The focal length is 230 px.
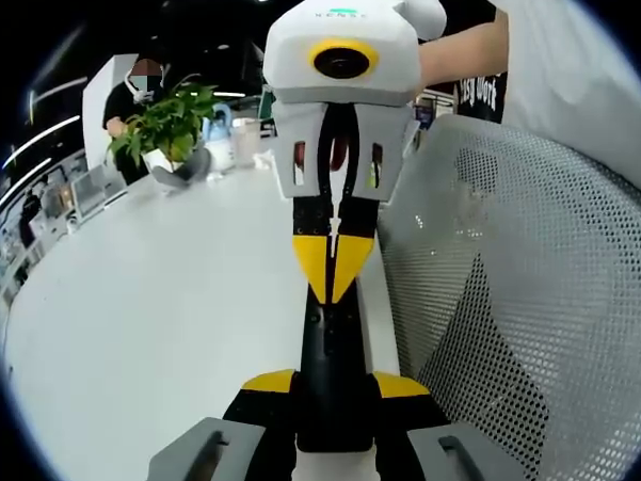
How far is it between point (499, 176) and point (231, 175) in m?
0.568

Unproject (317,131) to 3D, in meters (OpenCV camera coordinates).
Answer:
(-0.003, -0.063, 0.120)

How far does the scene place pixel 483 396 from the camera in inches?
3.62

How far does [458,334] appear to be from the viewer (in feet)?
0.436

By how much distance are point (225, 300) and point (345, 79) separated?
0.598 feet

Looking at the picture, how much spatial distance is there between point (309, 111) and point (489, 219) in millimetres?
149

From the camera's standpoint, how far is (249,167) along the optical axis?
1.879 ft

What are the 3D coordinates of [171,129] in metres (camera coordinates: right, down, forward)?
(-0.407, -0.307, 0.460)

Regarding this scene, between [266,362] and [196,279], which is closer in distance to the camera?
[266,362]

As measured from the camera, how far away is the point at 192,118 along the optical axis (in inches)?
19.13

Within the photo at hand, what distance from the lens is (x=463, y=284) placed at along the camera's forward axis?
0.481ft

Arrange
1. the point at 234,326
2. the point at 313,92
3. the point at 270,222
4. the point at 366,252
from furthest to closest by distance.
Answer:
the point at 270,222, the point at 234,326, the point at 366,252, the point at 313,92

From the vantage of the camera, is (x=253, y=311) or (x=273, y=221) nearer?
(x=253, y=311)

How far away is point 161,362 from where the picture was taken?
0.122 meters

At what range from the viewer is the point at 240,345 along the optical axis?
5.53 inches

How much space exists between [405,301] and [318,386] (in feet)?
0.396

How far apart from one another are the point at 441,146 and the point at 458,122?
34 mm

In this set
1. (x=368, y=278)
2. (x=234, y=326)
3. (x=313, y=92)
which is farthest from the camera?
(x=368, y=278)

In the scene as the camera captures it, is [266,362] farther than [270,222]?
No

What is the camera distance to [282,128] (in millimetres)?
121

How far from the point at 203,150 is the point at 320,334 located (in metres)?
0.609

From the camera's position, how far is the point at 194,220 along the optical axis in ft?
1.070

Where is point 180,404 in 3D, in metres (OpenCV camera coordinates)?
(-0.094, 0.101, 0.096)
